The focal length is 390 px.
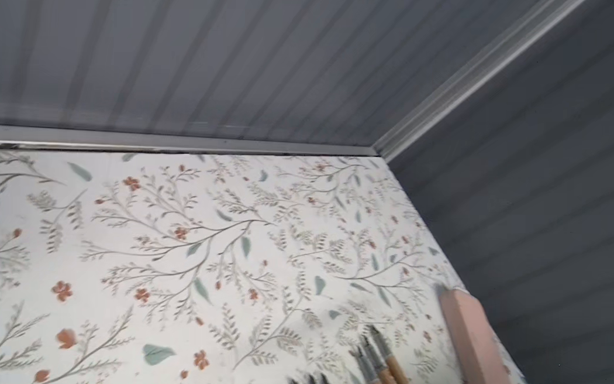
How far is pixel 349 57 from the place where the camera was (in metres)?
0.612

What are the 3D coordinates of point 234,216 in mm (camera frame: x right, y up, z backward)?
(-94, -29, -492)

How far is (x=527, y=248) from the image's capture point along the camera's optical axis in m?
0.814

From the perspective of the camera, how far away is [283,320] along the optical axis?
451 mm

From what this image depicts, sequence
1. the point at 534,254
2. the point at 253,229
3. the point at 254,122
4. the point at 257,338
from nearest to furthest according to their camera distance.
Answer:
the point at 257,338 < the point at 253,229 < the point at 254,122 < the point at 534,254

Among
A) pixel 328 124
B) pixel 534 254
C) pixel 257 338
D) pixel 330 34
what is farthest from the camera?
pixel 534 254

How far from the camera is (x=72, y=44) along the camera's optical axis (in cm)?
33.8

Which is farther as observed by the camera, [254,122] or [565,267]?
[565,267]

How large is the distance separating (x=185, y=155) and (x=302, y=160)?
0.238m

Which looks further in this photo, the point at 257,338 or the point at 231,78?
the point at 231,78

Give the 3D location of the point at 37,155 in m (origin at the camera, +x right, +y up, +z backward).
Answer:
(-0.265, 0.036, -0.342)

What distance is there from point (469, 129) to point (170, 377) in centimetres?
73.2

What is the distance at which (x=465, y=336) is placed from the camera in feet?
2.169

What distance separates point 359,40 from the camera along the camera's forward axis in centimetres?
59.1

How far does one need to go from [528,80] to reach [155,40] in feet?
2.194

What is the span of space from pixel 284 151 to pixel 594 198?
496mm

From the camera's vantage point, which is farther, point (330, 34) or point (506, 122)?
point (506, 122)

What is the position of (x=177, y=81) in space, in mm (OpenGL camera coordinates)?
(-154, 123, -455)

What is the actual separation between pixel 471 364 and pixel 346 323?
0.231 metres

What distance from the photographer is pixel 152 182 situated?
42.7 centimetres

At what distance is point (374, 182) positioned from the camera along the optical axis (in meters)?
0.810

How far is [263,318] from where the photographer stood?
43.3 centimetres

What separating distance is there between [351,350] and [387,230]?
0.276 metres
